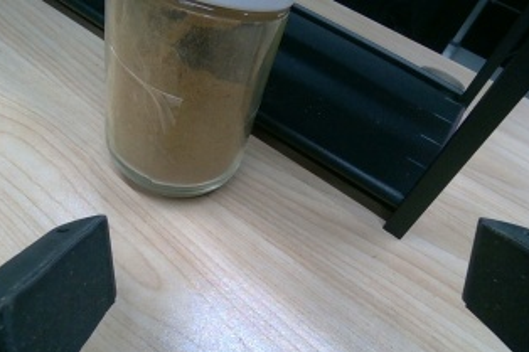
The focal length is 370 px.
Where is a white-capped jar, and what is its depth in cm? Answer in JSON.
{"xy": [189, 49], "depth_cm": 13.9}
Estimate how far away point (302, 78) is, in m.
0.280
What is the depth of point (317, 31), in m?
0.344
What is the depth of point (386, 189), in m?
0.218
